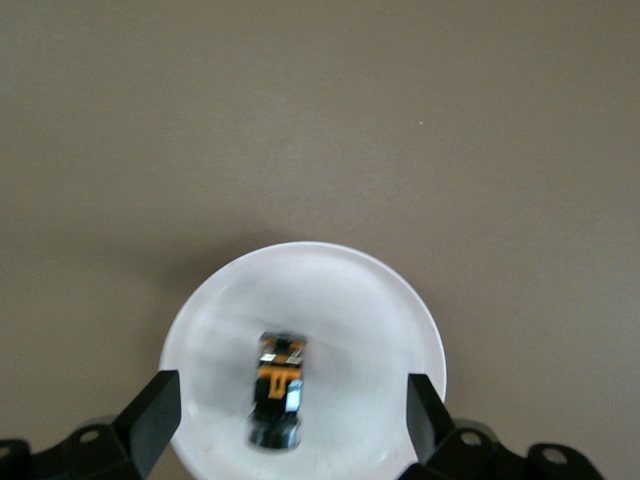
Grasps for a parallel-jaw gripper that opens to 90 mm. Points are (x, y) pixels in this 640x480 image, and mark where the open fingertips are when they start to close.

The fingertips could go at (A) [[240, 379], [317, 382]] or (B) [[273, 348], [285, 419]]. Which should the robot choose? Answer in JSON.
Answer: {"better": "A", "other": "too_narrow"}

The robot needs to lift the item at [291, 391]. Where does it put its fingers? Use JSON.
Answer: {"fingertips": [[238, 384], [318, 388]]}

